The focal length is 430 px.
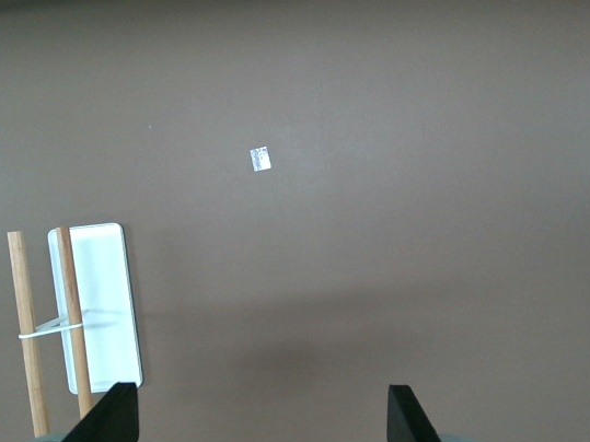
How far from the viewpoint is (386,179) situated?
594 mm

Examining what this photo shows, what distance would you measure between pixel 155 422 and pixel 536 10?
2.599ft

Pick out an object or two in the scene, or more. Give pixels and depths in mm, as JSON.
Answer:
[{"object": "white tray", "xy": [102, 305], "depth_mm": 601}]

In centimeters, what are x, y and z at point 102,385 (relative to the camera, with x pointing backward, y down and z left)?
(-60.4, 24.0, 28.0)

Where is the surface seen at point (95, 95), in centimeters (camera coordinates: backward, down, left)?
(-59.8, -17.7, 28.2)

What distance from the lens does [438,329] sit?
59.8cm

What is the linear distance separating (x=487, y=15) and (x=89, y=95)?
56.5 cm

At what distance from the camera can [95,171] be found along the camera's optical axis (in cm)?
60.1

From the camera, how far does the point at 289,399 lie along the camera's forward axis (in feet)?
1.985

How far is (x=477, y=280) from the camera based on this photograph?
59.6 centimetres

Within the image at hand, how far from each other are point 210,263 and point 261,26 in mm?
337

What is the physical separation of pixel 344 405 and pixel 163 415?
264 mm

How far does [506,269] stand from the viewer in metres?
0.595

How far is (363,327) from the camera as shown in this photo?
60.0 cm

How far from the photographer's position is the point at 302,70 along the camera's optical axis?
1.943ft
